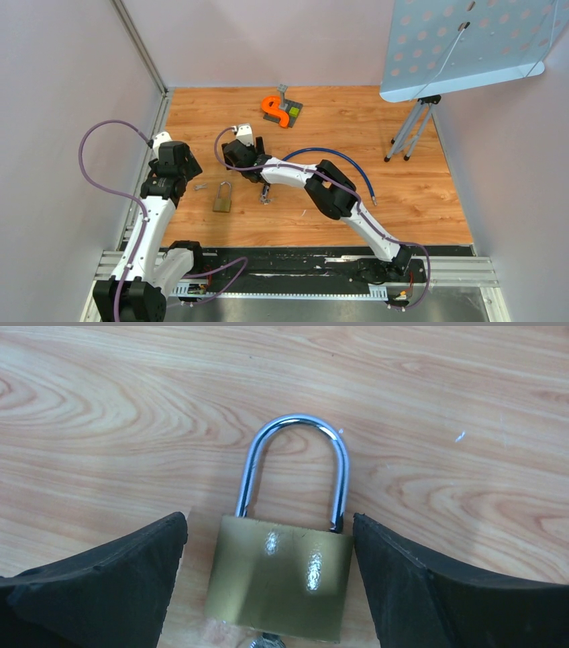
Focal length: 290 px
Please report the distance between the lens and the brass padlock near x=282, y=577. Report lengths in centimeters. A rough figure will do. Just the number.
13
